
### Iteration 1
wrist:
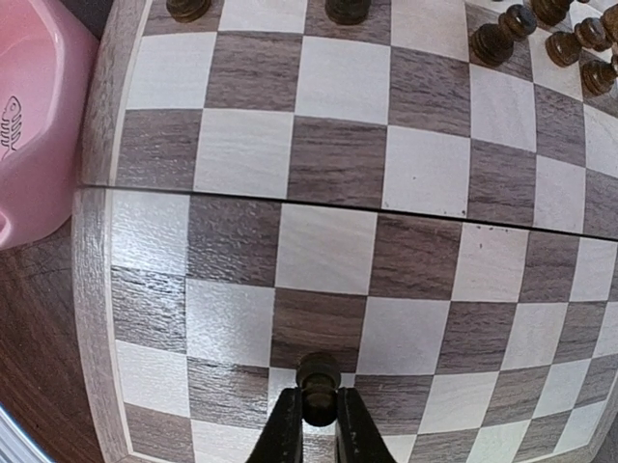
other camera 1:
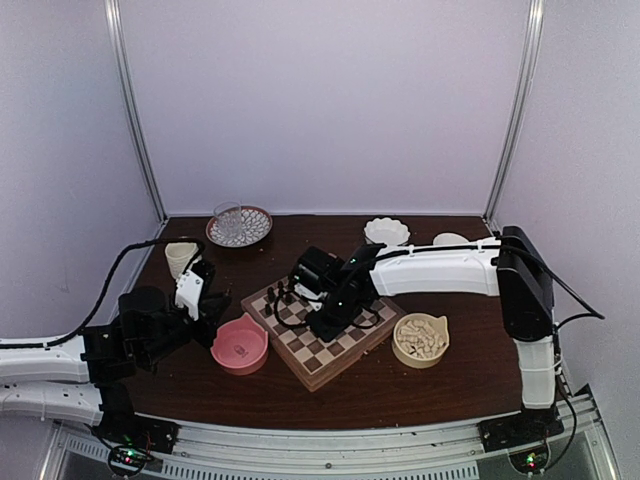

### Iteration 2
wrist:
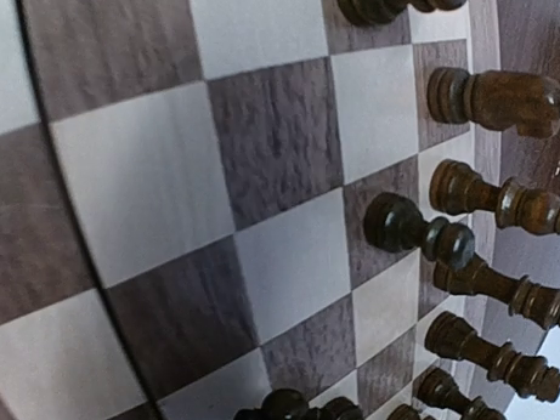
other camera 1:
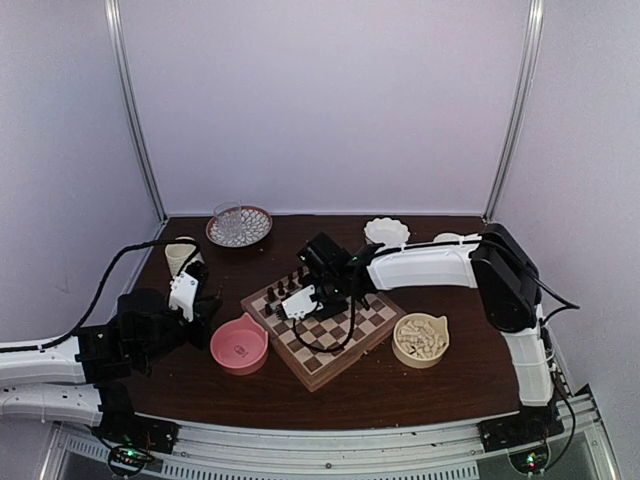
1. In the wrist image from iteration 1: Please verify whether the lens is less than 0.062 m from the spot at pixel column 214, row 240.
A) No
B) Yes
A) No
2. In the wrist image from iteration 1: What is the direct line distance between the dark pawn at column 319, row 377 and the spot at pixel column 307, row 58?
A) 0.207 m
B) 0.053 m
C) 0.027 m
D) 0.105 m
D) 0.105 m
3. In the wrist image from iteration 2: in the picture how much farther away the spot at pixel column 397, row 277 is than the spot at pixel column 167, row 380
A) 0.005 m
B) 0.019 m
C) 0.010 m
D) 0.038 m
D) 0.038 m
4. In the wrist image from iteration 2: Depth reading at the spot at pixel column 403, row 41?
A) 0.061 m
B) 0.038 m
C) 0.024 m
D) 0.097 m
D) 0.097 m
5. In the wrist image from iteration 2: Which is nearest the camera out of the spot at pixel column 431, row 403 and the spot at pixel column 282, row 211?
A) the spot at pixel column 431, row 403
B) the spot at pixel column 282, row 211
B) the spot at pixel column 282, row 211
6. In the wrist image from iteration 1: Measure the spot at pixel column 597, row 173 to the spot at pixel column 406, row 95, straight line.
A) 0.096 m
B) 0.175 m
A) 0.096 m
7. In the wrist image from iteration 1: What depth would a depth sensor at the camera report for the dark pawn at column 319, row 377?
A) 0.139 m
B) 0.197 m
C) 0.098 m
C) 0.098 m
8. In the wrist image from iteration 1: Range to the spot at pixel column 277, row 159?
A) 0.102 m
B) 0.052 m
A) 0.102 m
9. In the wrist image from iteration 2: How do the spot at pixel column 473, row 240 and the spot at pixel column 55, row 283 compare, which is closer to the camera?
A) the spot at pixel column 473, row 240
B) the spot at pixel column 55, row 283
B) the spot at pixel column 55, row 283
